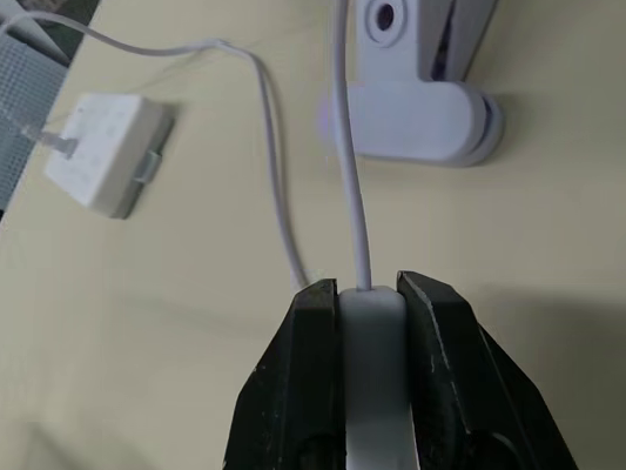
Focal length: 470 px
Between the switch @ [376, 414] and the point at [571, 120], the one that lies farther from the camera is the point at [571, 120].
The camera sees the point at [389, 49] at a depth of 159 millimetres.
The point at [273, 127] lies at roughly 250 millimetres from the camera.
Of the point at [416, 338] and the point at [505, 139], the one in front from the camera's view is the point at [416, 338].
